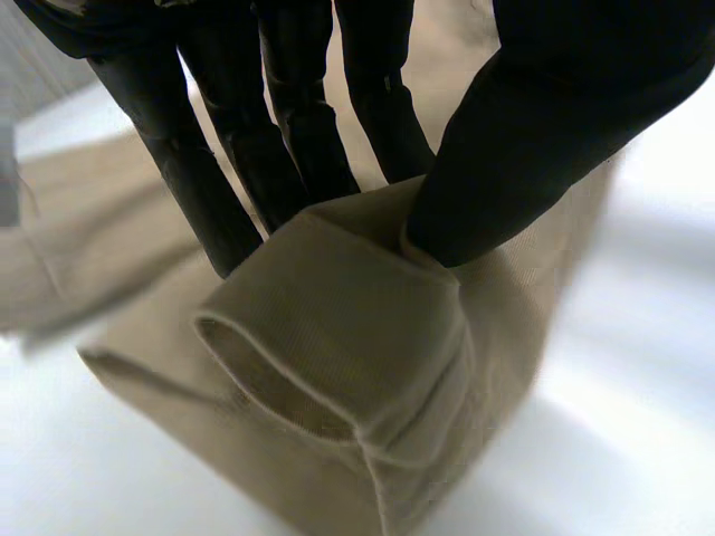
Q: Which would the camera see as farther away: the spot at column 535, row 485 or the spot at column 54, row 79?
A: The spot at column 54, row 79.
Q: Give me the depth of the spot at column 556, row 489.
A: 0.151 m.
Q: Determine the additional camera distance of the spot at column 34, row 107 over the spot at column 577, row 441.
A: 0.489 m.
Q: Could you check if the spot at column 570, row 499 is closer to the camera than 0.4 m? Write 1 for yes and 0 for no.
A: 1
Q: distance from camera to the spot at column 637, row 499?
A: 0.147 m.
Q: Next, the distance between the spot at column 535, row 485 and the spot at column 556, row 489.
A: 0.007 m.
